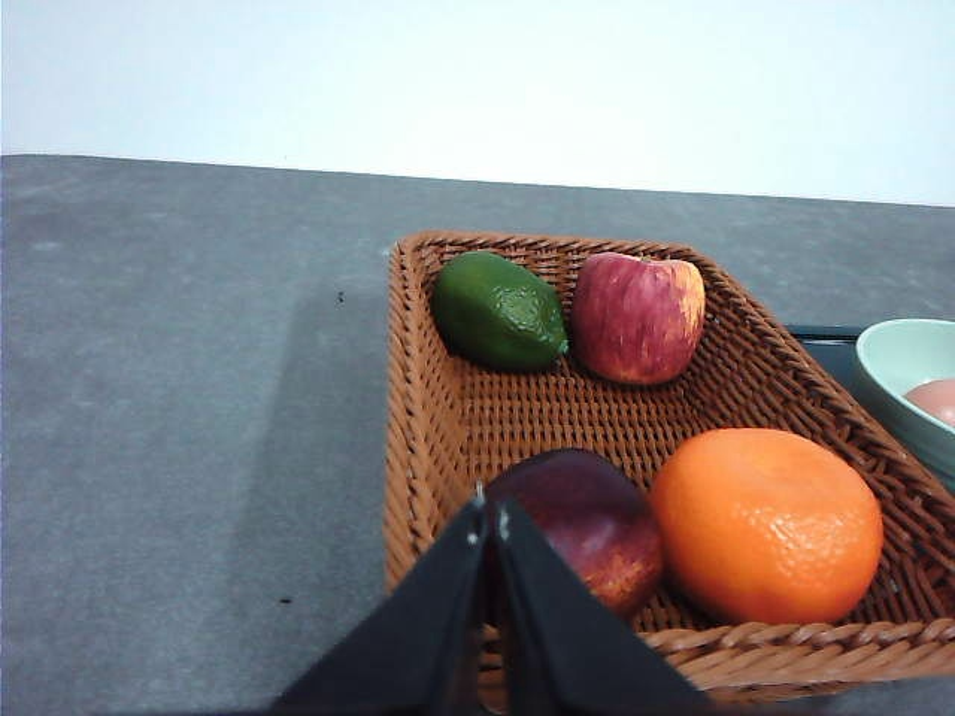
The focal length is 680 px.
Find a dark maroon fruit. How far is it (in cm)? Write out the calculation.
Pixel: (588, 519)
Edge pixels: (528, 459), (658, 580)
Size in the image = sqrt((658 - 528)^2 + (580 - 459)^2) = 178 px
Actual size ≈ 5.5 cm
Depth = focal length * actual size / size in the image = 680 * 5.5 / 178 = 21.0 cm
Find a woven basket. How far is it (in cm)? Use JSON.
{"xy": [449, 433], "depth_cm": 29.8}
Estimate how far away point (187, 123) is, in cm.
64.8
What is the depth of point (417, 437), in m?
0.23
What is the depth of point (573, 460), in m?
0.23
